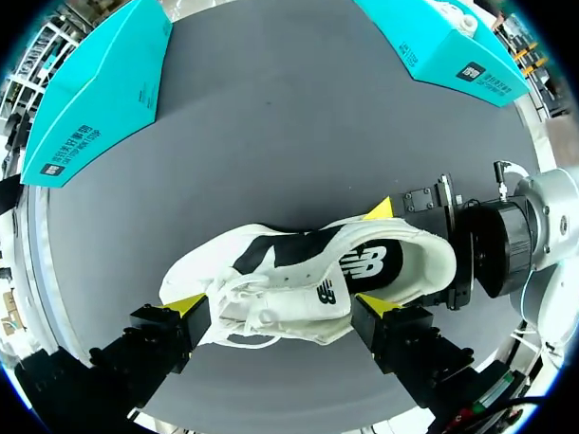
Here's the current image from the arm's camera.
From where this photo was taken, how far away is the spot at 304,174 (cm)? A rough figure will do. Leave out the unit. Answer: 23
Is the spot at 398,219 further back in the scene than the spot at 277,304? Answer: Yep
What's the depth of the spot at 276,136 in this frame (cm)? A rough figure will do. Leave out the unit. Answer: 23
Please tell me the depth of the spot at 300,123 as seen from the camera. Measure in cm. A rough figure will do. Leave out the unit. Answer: 23
